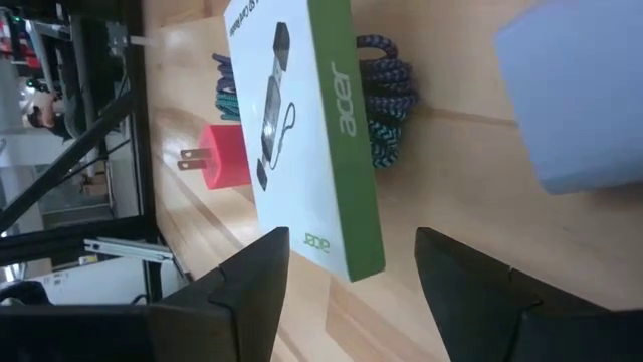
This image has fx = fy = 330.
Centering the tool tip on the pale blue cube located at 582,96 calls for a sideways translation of 1.5 in right.
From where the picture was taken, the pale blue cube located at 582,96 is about 2.4 in away.
